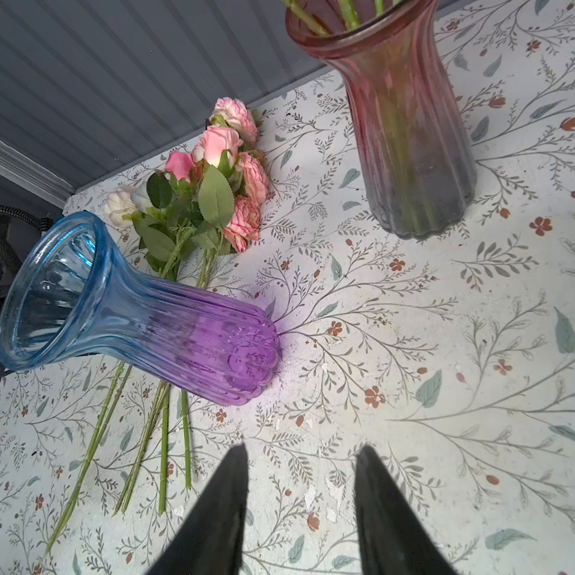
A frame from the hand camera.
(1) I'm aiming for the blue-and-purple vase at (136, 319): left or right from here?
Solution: left
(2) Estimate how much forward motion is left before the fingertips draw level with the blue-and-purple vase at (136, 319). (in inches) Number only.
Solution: 5.0
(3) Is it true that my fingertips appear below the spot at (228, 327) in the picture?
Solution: yes
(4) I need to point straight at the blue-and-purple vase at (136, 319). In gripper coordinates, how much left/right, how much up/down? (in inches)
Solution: 4.4 left, 1.4 down
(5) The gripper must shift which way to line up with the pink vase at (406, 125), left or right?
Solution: right
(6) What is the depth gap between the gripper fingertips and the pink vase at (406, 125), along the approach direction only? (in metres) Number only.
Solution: 0.184
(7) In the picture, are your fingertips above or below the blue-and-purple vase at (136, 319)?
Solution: below
